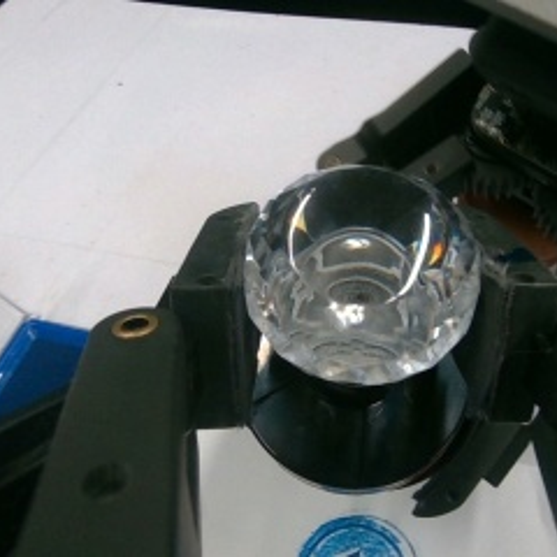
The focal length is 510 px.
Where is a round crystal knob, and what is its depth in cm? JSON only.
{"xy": [358, 319], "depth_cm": 7.9}
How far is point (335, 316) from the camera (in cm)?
7.9
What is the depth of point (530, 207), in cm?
14.8
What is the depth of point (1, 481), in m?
0.063
